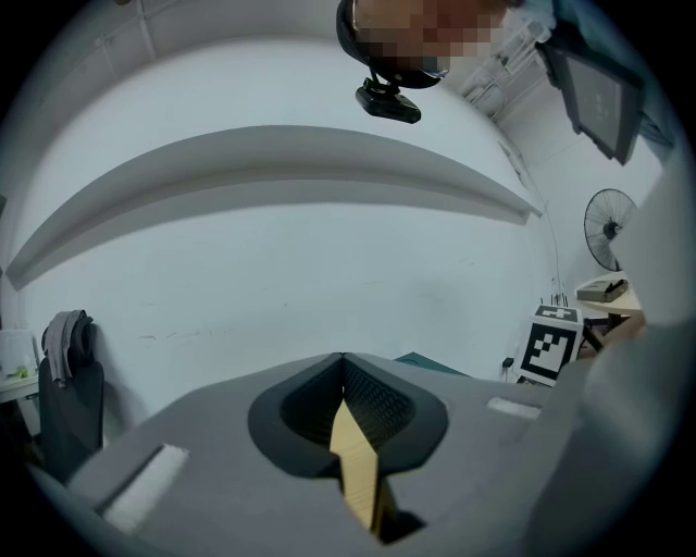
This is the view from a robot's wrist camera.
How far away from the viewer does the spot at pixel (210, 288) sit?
386 millimetres

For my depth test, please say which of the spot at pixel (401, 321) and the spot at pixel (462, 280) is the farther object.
the spot at pixel (462, 280)

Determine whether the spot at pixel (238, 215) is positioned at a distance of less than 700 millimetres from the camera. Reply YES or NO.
YES

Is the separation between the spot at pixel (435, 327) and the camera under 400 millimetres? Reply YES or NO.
NO

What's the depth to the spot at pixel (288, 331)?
429 millimetres

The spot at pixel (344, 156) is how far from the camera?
511 millimetres

